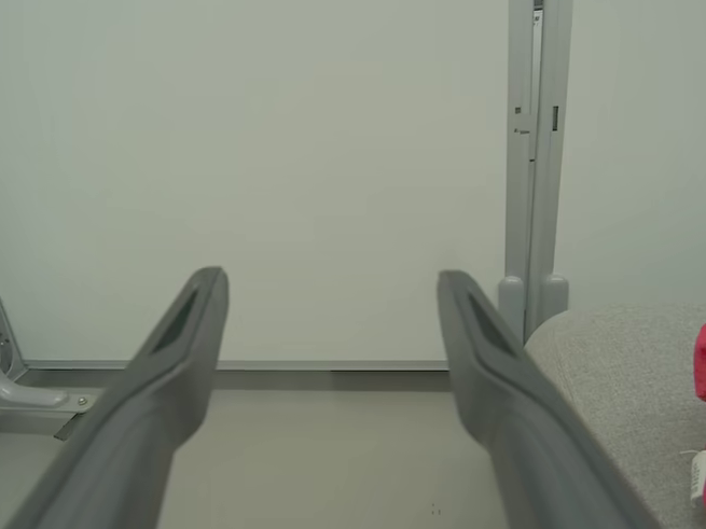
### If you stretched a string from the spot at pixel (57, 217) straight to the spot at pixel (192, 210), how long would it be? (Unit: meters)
about 0.258 meters

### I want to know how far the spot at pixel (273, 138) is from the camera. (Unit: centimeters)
about 80.7 centimeters

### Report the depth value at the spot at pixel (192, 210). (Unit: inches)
about 34.2 inches

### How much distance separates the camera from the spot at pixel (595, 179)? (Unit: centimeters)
about 78.7 centimeters

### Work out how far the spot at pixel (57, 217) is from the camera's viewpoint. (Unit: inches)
about 35.3 inches

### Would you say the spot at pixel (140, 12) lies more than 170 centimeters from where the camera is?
no

